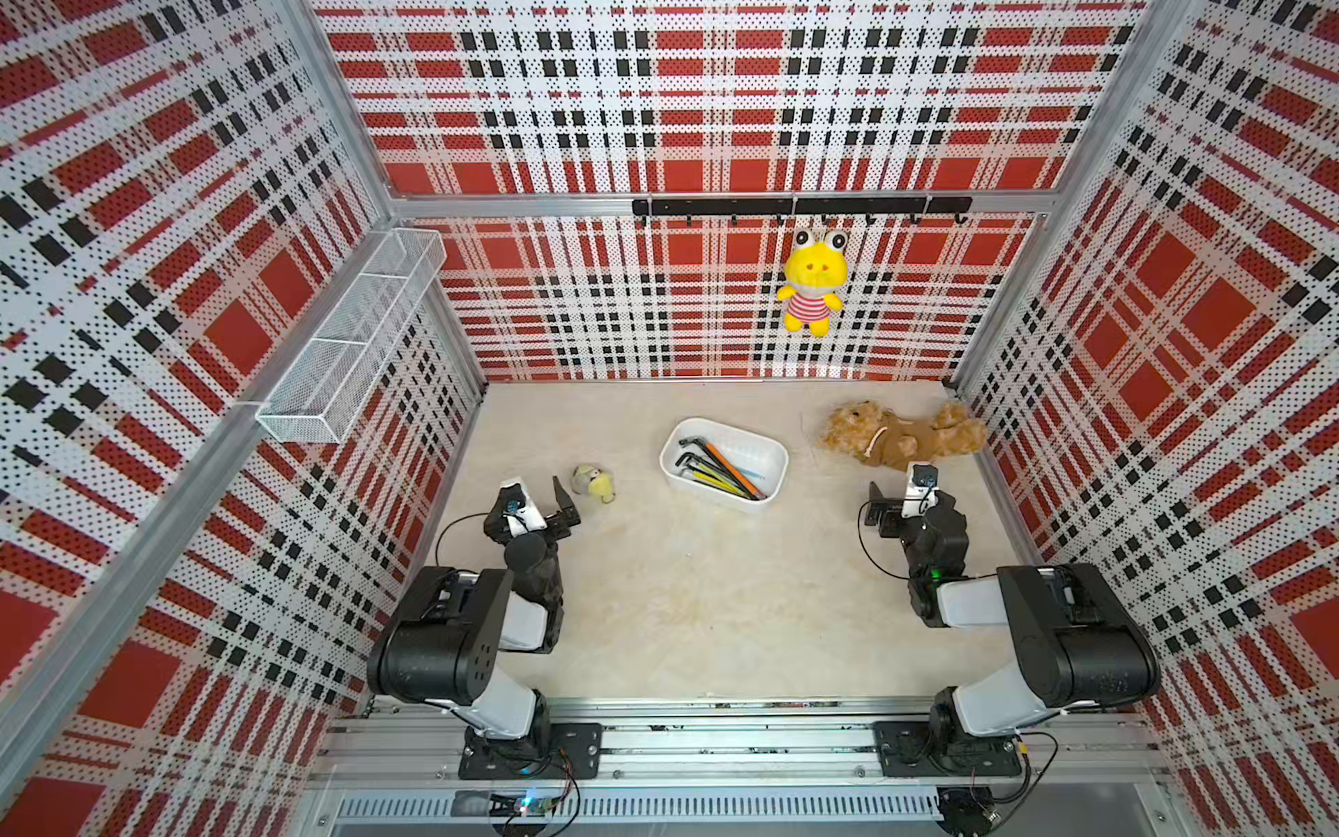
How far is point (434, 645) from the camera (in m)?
0.461
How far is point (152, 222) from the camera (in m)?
0.535
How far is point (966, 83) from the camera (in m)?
0.788
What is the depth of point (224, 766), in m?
0.611
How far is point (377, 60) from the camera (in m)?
0.763
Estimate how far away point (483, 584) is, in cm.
51.7
